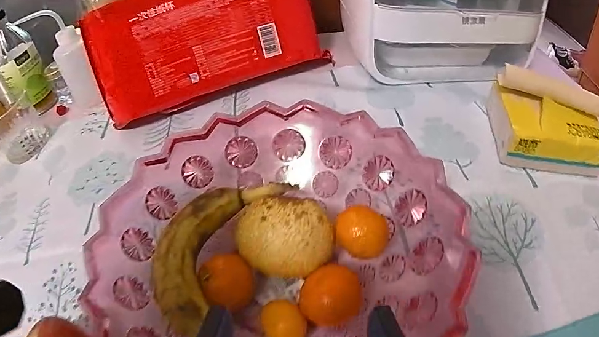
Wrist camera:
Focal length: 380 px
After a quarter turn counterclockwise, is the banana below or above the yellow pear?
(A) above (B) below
(B) below
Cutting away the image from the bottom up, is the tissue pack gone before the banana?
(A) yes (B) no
(B) no
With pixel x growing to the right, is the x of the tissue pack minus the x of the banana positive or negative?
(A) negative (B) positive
(B) positive
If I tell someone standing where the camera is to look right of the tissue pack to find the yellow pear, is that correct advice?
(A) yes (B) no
(B) no
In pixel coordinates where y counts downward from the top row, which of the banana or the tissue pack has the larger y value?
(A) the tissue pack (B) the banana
(B) the banana
